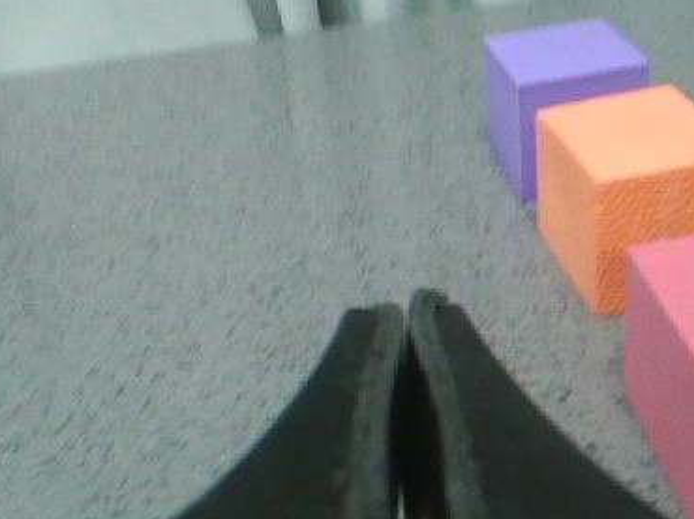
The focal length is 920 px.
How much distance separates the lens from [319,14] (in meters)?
0.67

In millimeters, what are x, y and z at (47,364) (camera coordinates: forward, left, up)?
(375, 116, -40)

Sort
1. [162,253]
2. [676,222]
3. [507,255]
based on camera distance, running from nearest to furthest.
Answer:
[676,222]
[507,255]
[162,253]

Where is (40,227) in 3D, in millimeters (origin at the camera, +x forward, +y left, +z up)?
(466, 151, 17)

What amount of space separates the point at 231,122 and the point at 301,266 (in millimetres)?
164

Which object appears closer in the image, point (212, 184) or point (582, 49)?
point (582, 49)

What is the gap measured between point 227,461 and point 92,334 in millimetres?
101

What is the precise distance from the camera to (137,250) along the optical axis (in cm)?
43.6

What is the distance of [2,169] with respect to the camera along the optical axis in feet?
1.73

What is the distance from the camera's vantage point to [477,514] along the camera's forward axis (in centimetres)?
7.2

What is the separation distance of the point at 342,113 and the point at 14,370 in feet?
0.77

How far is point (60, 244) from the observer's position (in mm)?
450

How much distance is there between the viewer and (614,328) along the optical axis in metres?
0.34

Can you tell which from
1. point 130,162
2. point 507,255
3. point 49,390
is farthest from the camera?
point 130,162

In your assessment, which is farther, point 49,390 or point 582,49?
point 582,49

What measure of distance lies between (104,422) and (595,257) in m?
0.19

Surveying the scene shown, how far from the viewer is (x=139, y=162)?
511mm

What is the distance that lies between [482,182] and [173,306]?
0.518ft

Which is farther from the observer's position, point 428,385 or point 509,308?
point 509,308

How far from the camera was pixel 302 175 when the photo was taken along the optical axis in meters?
0.47

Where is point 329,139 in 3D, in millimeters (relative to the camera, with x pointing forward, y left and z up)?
(504, 10, 66)

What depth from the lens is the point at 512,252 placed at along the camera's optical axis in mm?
394

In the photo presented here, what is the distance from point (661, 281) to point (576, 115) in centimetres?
11.1
